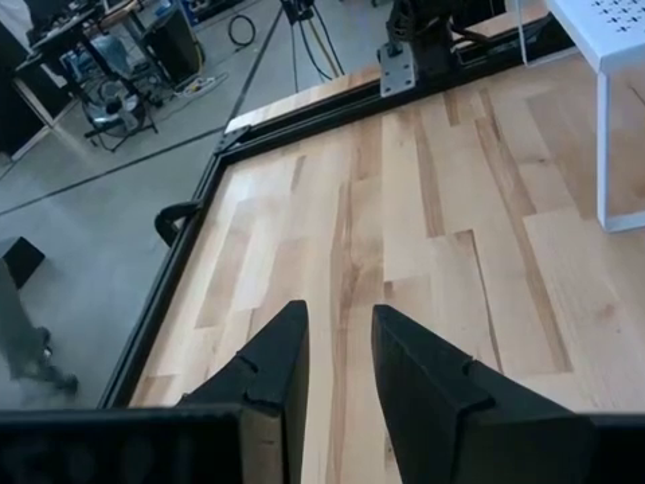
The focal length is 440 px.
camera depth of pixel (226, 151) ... 736 millimeters
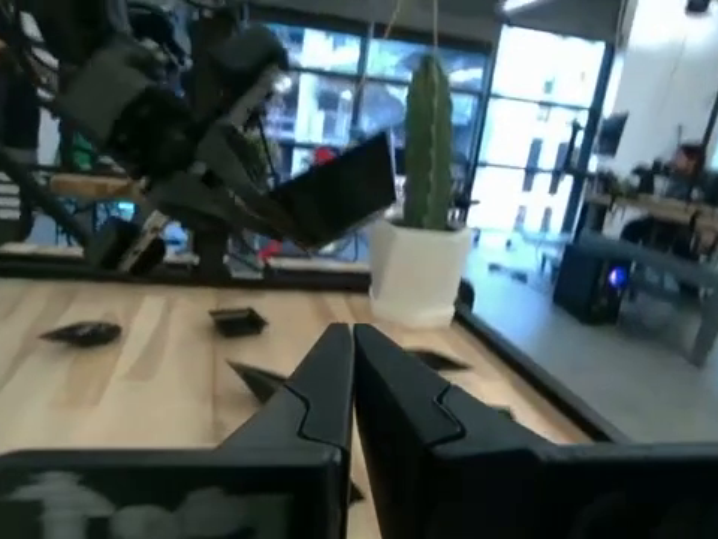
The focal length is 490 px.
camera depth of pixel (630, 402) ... 2590 millimeters
